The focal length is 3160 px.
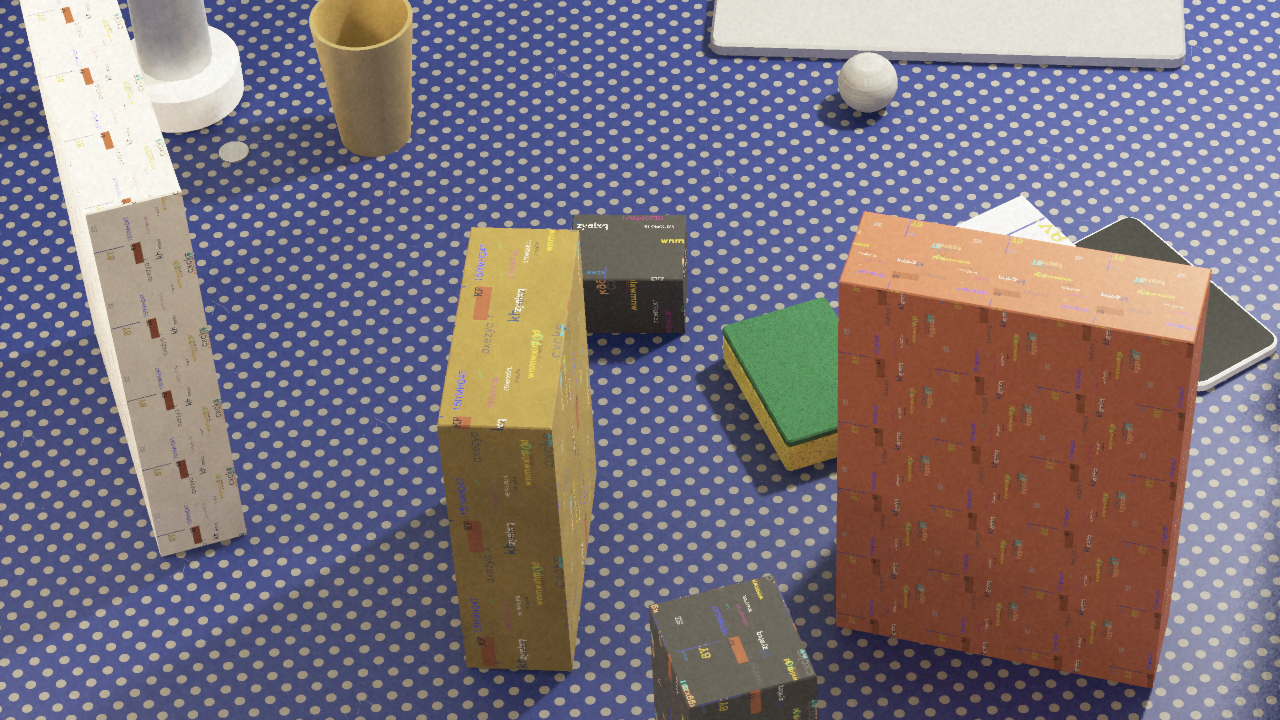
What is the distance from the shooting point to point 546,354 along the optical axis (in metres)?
1.75

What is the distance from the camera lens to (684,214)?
2135mm

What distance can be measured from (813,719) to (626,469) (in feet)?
1.25

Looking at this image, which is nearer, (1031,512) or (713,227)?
(1031,512)

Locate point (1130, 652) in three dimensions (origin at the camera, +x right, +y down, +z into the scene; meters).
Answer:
(0.282, 0.168, 1.817)

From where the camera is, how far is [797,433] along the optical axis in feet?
6.39

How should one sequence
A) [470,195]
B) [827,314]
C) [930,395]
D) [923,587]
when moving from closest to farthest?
1. [930,395]
2. [923,587]
3. [827,314]
4. [470,195]

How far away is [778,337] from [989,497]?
0.938 feet

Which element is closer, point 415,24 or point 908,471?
point 908,471

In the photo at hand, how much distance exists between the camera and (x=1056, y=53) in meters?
2.22

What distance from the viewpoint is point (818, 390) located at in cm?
197.4

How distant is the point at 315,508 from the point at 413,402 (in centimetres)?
10.5

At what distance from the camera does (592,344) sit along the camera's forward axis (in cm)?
205.1

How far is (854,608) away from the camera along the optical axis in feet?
6.10

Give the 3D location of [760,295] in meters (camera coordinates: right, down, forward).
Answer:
(0.079, -0.042, 2.077)

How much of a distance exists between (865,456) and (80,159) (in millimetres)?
468

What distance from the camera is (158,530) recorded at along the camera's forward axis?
1919 millimetres
